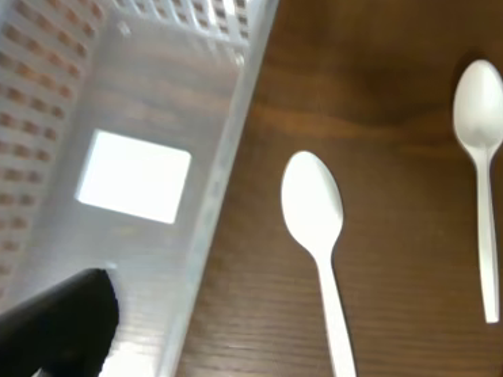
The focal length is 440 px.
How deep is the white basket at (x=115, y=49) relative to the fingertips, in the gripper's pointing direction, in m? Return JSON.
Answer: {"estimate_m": 0.209}
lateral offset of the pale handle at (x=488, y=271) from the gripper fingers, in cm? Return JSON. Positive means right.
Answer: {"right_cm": 11.4}
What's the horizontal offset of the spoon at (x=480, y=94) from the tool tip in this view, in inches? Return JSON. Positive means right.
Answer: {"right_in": 4.3}
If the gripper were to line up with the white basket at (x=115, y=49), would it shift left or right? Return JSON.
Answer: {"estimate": "left"}
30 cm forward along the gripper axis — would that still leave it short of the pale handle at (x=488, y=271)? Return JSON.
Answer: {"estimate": false}
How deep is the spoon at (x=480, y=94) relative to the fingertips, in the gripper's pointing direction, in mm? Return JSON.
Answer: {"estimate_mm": 202}
